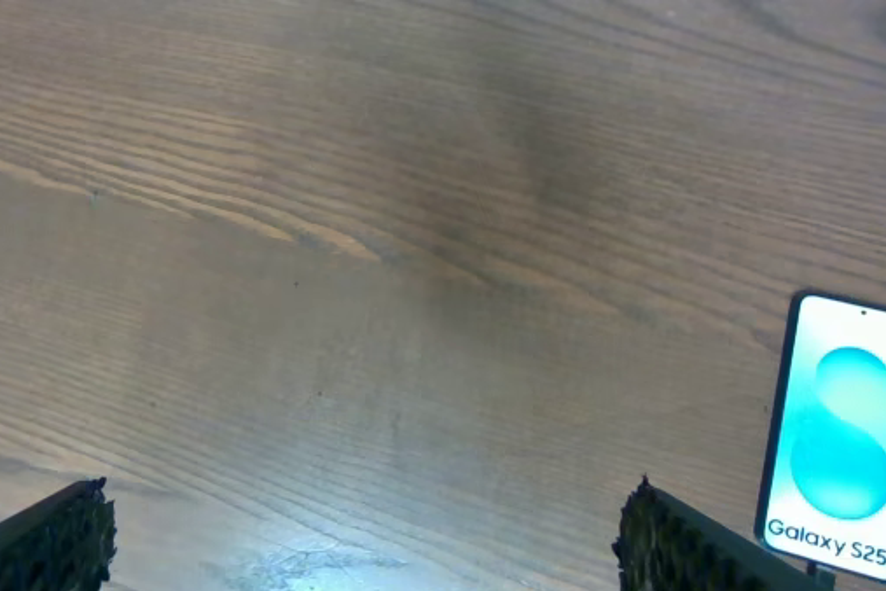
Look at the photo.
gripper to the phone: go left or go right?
right
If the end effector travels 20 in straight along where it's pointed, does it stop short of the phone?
no
